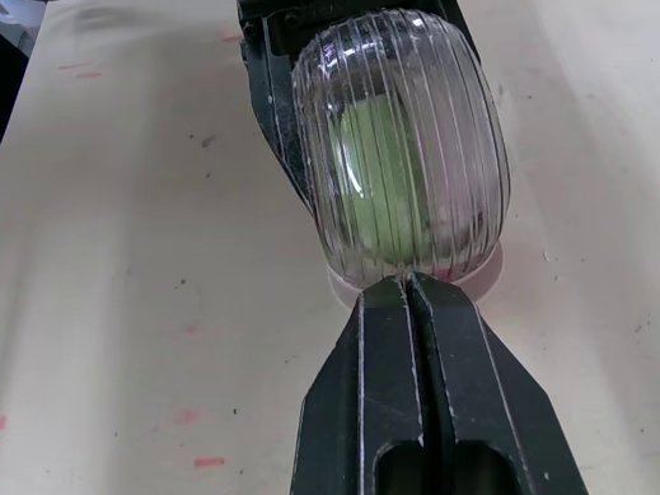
Prompt: How long would the green soap be if I held it up to a ruler?
Response: 38 mm.

Prompt: Estimate the green soap's real width, not how big it looks in the image.
Response: About 19 mm across.

Prompt: Depth estimate for the green soap, please.
Response: Depth: 111 mm.

